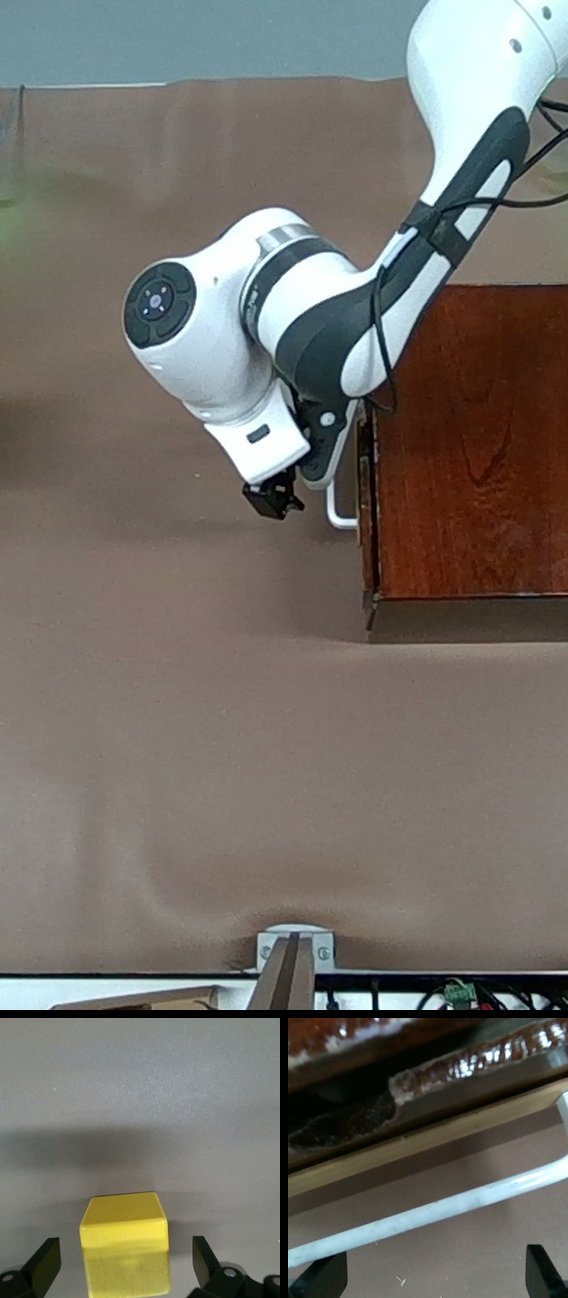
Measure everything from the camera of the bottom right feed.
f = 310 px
> How far sideways must you move the gripper to be aligned with the handle @ 437,1207? No need to be exact. Reply in plain English.
Measured sideways from the fingers, the position of the handle @ 437,1207 is 4 millimeters to the right.
> How far above or below the gripper's pointing line does the handle @ 437,1207 sit in the in-hand camera? No need to be exact. Reply in plain English.
On the wrist cam picture, the handle @ 437,1207 is away from where the fingers aim, vertically, by 42 millimeters up.
